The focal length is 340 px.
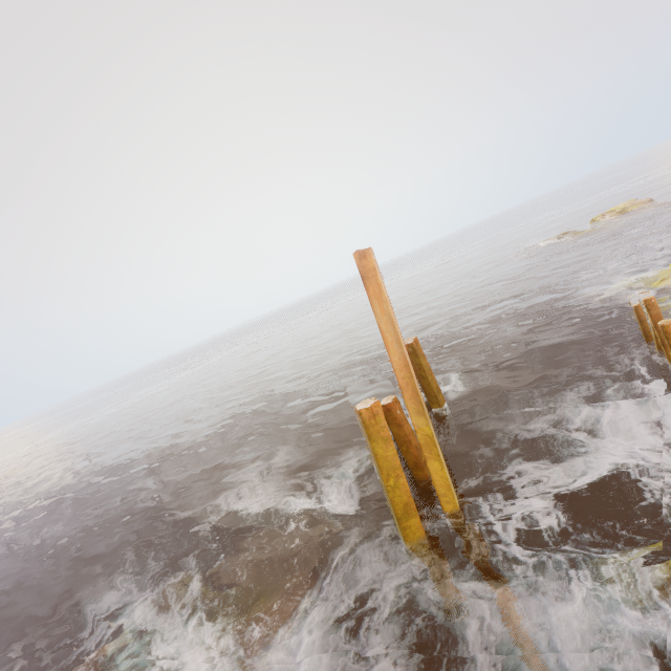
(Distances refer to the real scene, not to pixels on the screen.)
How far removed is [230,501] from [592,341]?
1450 cm

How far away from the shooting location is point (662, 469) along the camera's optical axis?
643cm

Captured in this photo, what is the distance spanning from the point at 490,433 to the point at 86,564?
48.0ft

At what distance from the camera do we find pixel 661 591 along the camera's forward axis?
4012 mm

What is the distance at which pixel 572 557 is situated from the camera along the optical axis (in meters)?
5.59

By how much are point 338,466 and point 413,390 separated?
6513 millimetres

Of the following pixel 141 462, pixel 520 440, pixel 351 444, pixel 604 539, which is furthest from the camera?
pixel 141 462

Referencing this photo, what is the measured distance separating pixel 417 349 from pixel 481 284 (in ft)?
83.5

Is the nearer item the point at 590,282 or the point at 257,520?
the point at 257,520

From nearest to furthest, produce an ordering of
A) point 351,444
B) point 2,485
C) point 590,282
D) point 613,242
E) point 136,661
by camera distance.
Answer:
1. point 136,661
2. point 351,444
3. point 590,282
4. point 613,242
5. point 2,485

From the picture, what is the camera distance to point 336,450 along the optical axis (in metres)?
12.5

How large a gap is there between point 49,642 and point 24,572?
680cm

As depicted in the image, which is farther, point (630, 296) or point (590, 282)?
point (590, 282)

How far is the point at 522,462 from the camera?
806 cm

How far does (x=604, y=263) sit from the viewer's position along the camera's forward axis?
2153cm

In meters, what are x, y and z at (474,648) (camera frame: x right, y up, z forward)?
(2.05, -4.62, 4.95)

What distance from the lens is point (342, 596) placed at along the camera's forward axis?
666 cm

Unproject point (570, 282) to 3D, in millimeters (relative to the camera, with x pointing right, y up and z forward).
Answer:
(14459, 3252, 20609)

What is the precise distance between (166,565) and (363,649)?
23.9ft

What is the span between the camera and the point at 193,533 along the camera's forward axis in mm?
11109

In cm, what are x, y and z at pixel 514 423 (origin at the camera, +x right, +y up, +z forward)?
(515, -252, 966)

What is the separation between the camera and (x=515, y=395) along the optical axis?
1102cm

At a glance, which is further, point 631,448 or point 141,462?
point 141,462
